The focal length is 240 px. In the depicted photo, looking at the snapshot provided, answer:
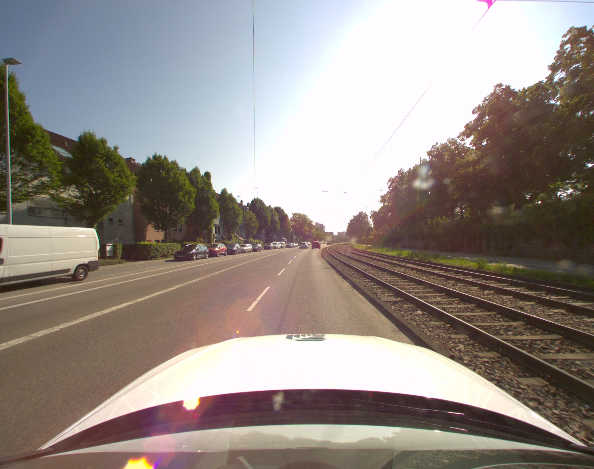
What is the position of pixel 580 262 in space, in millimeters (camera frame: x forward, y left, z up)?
(11481, -13809, -1339)

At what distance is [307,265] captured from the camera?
15.6m

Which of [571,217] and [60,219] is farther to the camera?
[60,219]

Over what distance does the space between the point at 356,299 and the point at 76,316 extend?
629 centimetres

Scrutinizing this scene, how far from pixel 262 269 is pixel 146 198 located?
18.2m

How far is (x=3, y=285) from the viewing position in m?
8.72

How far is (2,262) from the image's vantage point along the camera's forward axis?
866 centimetres

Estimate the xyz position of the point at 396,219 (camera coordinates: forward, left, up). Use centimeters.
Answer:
(4972, -2063, 290)

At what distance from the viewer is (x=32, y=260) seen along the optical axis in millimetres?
9597

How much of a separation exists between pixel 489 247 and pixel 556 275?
12.7 meters

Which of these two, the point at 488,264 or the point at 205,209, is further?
the point at 205,209

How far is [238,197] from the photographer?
4507cm

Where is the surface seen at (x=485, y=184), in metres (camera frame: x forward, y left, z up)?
(22.81, -17.85, 4.69)

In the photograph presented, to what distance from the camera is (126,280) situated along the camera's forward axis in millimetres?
10827

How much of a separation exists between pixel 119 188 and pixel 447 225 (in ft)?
96.5

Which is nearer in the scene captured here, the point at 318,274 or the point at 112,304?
the point at 112,304

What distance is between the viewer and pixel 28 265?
9.44 metres

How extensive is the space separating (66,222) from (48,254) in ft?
46.2

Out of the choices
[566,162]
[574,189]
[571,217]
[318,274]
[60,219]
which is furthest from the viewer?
[574,189]

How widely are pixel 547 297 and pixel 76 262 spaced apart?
694 inches

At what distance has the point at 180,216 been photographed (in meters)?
28.1

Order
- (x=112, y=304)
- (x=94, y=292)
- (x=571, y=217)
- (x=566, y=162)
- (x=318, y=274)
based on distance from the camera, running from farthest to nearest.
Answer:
(x=566, y=162)
(x=571, y=217)
(x=318, y=274)
(x=94, y=292)
(x=112, y=304)

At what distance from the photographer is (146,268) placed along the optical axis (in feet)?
54.4
